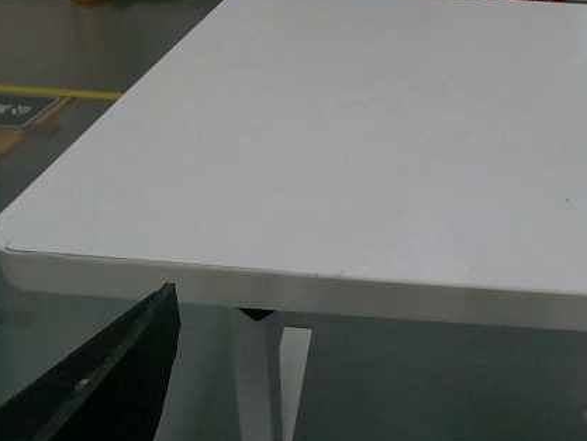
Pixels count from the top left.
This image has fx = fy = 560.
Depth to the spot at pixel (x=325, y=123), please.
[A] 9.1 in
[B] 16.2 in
[B] 16.2 in
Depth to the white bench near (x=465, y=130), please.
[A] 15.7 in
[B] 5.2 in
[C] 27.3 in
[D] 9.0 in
[A] 15.7 in
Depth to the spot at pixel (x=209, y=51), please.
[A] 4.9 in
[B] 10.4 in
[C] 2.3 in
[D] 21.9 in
[D] 21.9 in
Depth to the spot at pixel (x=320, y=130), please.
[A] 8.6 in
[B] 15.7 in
[B] 15.7 in
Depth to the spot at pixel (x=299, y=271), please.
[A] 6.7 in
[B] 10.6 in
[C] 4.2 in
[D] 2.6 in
[B] 10.6 in
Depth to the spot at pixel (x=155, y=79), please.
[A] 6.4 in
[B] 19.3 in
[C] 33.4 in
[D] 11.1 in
[B] 19.3 in
